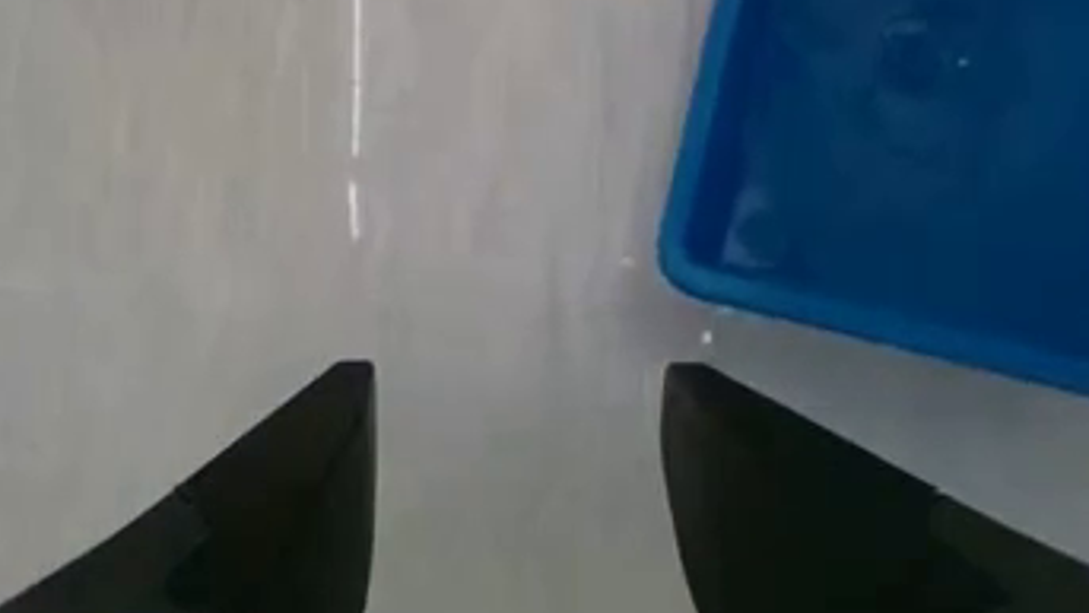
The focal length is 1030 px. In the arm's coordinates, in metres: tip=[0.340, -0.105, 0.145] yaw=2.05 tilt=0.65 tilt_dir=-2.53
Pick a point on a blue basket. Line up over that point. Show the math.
Blue basket: at (1036, 173)
Going straight down, the gripper lands at: (533, 481)
Error right in the picture ≈ 0.135 m
Error up in the picture ≈ 0.078 m
Picture right, in the arm's axes = (cos(yaw), sin(yaw)) = (cos(2.05), sin(2.05)) = (-0.461, 0.887)
Picture up, in the arm's axes = (-sin(yaw), cos(yaw)) = (-0.887, -0.461)
Move = error right * picture right + error up * picture up = 0.135 * (-0.461, 0.887) + 0.078 * (-0.887, -0.461) = (-0.131, 0.084) m
New position = tip + move = (0.340, -0.105) + (-0.131, 0.084) = (0.209, -0.021) m
Length of the move = sqrt((-0.131)^2 + 0.084^2) = 0.156 m
Lined up before the move (within 0.02 m)? 0.156 >= 0.02, so no
